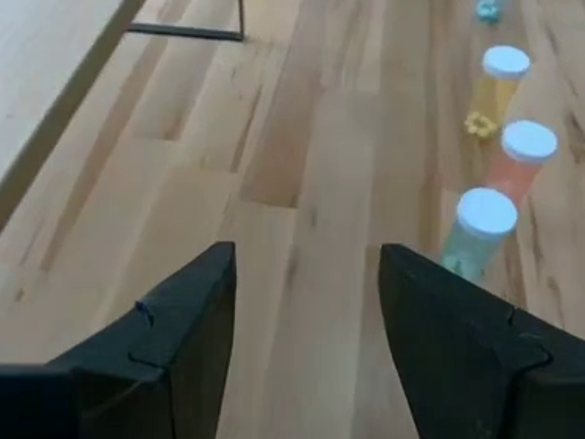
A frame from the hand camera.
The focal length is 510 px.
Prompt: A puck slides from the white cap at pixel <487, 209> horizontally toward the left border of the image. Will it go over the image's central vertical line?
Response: Yes

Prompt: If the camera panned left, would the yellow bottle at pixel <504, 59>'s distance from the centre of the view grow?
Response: Yes

